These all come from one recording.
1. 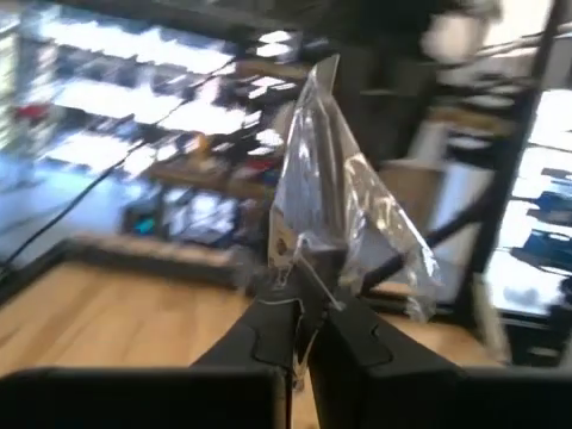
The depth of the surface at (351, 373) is 0.06 m.
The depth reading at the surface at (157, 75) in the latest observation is 3.87 m.
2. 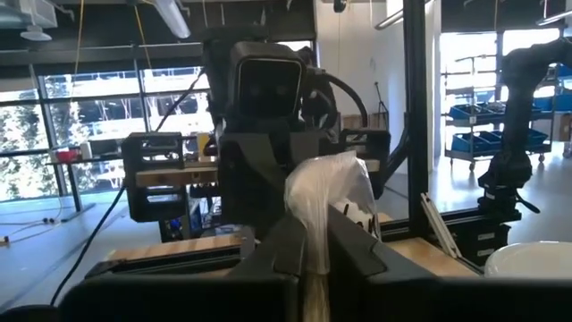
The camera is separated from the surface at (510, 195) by 0.71 m.
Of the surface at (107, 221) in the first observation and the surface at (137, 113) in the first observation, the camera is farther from the surface at (137, 113) in the first observation.
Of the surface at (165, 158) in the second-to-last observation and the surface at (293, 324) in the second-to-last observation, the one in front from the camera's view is the surface at (293, 324) in the second-to-last observation.
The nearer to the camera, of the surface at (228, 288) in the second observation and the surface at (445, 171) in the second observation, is the surface at (228, 288) in the second observation.
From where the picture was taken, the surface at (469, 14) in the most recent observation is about 4.23 m away.
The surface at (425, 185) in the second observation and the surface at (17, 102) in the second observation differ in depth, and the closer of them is the surface at (425, 185) in the second observation.
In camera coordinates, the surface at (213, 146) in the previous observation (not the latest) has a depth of 2.05 m.
